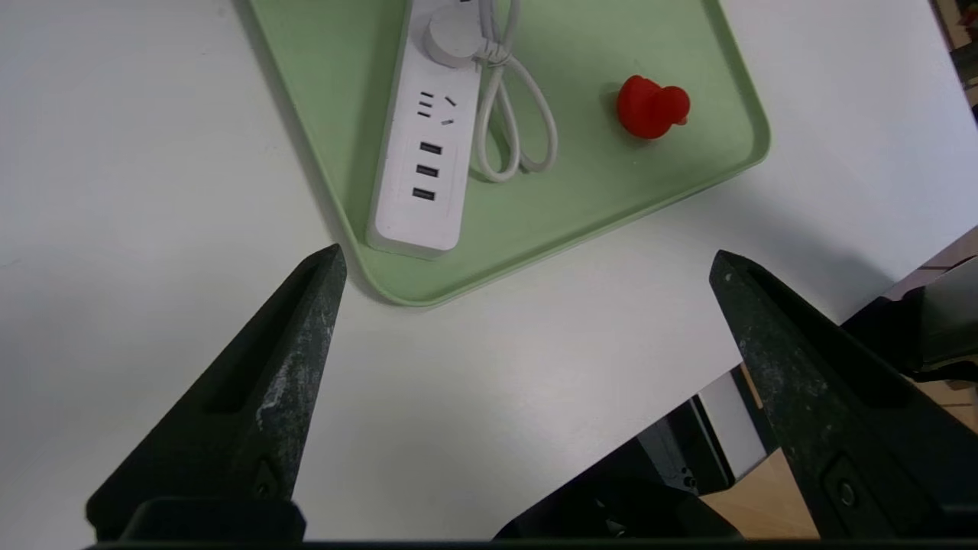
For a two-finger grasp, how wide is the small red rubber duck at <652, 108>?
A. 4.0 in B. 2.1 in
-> B
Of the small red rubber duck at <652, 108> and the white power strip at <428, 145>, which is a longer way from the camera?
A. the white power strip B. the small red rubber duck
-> B
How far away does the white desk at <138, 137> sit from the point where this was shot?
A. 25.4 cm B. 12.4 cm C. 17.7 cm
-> A
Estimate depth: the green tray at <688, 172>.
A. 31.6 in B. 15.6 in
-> B
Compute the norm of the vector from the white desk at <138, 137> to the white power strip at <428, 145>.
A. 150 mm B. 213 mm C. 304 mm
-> A
